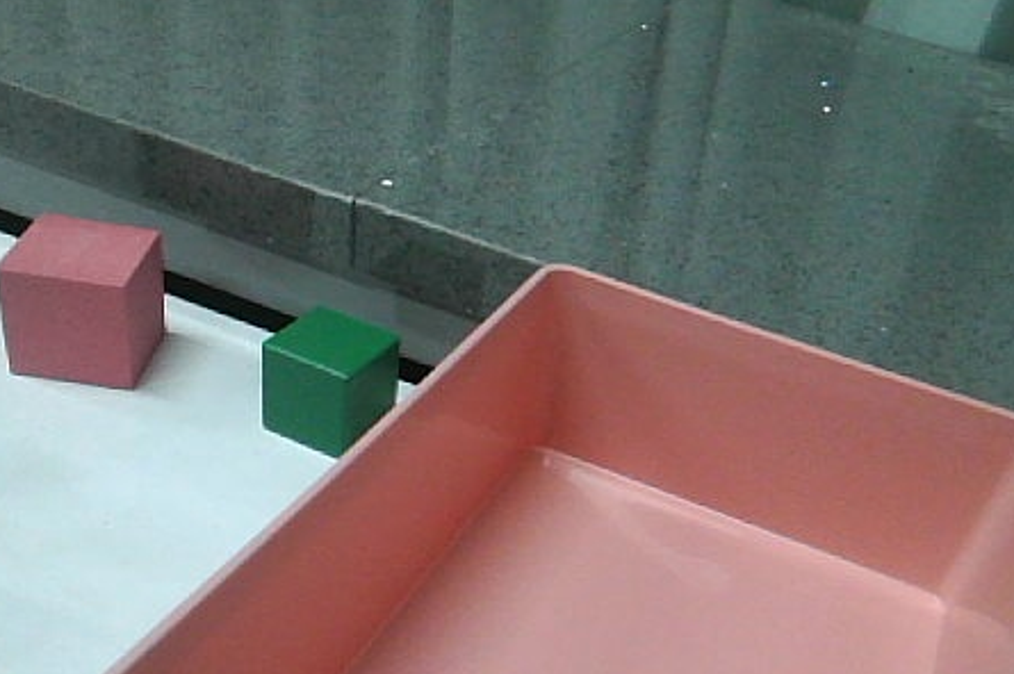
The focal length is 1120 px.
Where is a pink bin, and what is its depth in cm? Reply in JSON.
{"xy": [648, 511], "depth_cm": 55.5}
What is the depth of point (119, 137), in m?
0.597
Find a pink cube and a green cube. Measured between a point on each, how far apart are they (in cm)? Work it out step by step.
Pink cube: pixel (80, 283), depth ≈ 53.6 cm
Green cube: pixel (329, 370), depth ≈ 52.8 cm
Gap in the image plane ≈ 12.6 cm
Depth gap = 53.6 - 52.8 = 0.8 cm
Straight-line distance = √(gap in the image plane² + depth gap²) = √(12.6² + 0.8²) = 12.6 cm
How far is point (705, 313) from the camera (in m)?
0.512
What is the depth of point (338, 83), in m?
0.689
